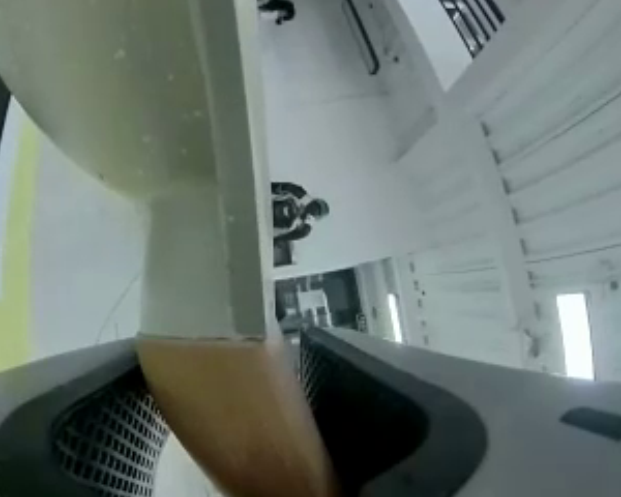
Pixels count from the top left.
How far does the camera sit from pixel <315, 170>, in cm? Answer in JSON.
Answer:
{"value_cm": 337}
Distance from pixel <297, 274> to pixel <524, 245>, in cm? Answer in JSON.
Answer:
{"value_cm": 204}
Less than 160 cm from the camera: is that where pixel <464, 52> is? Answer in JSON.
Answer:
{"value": false}
